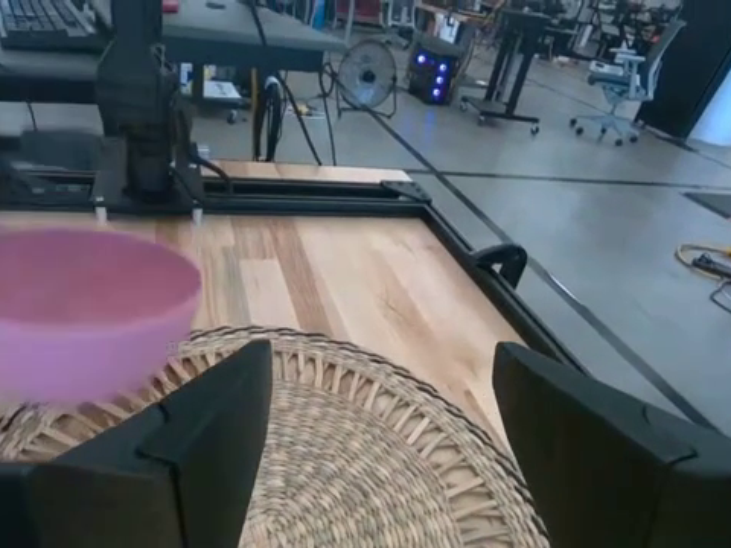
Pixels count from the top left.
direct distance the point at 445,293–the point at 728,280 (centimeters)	305.3
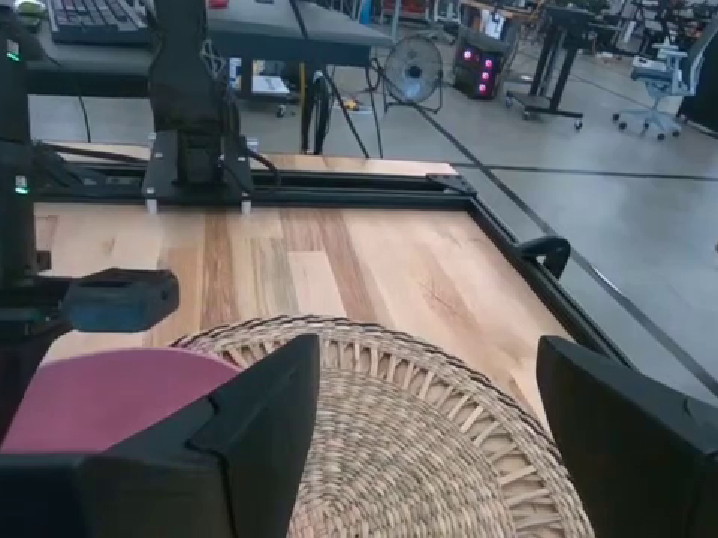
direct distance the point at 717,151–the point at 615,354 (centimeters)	545.1
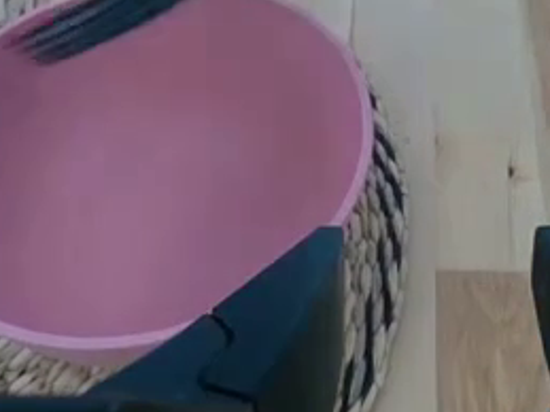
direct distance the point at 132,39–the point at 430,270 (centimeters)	15.4
